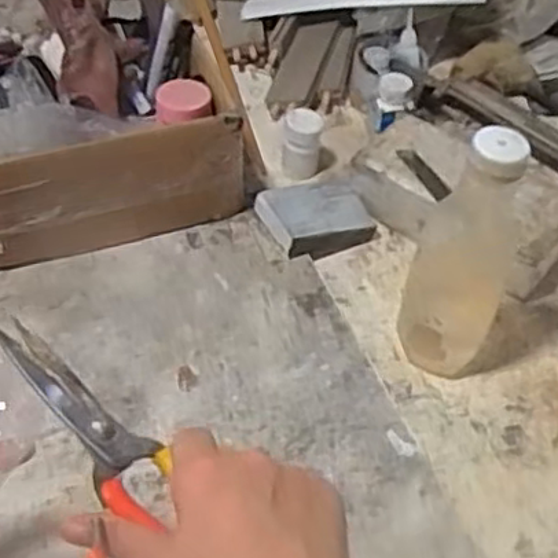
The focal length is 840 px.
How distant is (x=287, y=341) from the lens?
0.720m

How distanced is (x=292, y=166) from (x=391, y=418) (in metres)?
0.340

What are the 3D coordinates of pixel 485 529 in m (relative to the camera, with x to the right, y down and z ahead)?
(0.153, 0.185, 0.636)

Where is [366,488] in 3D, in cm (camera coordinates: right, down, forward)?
(6.4, 15.5, 63.3)

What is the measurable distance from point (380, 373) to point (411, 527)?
146mm

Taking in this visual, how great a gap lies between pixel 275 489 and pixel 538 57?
845 millimetres

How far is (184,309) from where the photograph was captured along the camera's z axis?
74.5 cm

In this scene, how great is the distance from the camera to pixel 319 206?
2.666ft

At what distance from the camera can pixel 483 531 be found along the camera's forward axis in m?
0.635

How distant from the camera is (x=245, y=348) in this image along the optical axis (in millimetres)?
715

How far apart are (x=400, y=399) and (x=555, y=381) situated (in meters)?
0.138

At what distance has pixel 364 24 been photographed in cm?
98.5

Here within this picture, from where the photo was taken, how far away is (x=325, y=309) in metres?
0.748

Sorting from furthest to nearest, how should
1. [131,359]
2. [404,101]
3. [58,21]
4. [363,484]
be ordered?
[404,101], [58,21], [131,359], [363,484]

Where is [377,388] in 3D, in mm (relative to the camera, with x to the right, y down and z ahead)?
(81, 89, 699)

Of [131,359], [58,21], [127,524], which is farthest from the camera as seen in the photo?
[58,21]

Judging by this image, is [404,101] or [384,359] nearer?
[384,359]

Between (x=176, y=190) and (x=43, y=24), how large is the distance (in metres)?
0.246

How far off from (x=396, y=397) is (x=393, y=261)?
0.162 m

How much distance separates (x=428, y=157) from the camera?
0.836 m

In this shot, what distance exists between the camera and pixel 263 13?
102.7 cm

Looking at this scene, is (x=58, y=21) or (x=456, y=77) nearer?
(x=58, y=21)

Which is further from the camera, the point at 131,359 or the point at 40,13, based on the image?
the point at 40,13
